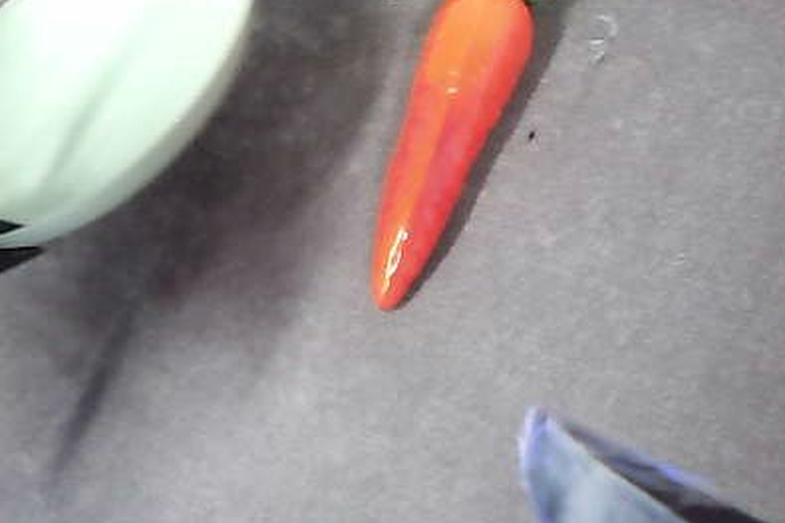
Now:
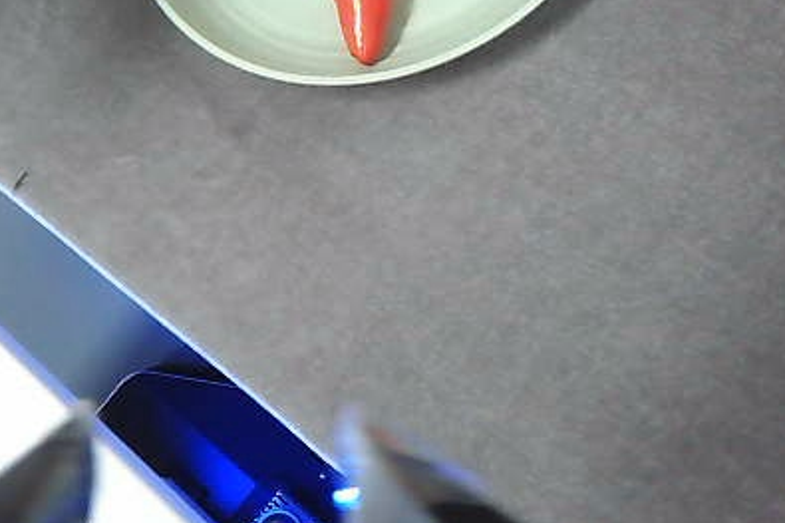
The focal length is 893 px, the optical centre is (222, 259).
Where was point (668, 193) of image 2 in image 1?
[417, 369]
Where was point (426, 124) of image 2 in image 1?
[221, 343]
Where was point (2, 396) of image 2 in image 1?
out of view
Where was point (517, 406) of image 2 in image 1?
out of view
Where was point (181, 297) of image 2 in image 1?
out of view
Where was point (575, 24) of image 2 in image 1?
[326, 241]
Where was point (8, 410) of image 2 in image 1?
out of view
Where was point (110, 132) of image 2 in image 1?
out of view
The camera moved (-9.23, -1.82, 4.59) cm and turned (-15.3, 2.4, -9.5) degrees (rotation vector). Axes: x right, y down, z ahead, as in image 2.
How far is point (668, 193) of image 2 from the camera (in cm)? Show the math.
Same point in image 1: (417, 369)
Lens distortion: small
Corrected for the turn = (417, 369) rotated by (15.3, -2.4, 9.5) degrees = (377, 158)
Disparity in x = 377 − 668 = -291 px
Pixels from centre = 377 − 222 = 155 px
Depth = (focal length × move right − pixels from centre × move ahead) ÷ disparity = (893 × (-9.23) − 155 × 4.59) ÷ (-291) = (-8242.39 − 711.45) ÷ (-291) = -8953.84 ÷ (-291) = 30.8 cm
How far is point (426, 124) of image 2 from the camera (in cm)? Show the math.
Same point in image 1: (221, 343)
Lens distortion: small
Corrected for the turn = (221, 343) rotated by (15.3, -2.4, 9.5) degrees = (189, 99)
Disparity in x = 189 − 426 = -237 px
Pixels from centre = 189 − 222 = -33 px
Depth = (focal length × move right − pixels from centre × move ahead) ÷ disparity = (893 × (-9.23) − (-33) × 4.59) ÷ (-237) = (-8242.39 − (-151.47)) ÷ (-237) = -8090.92 ÷ (-237) = 34.1 cm
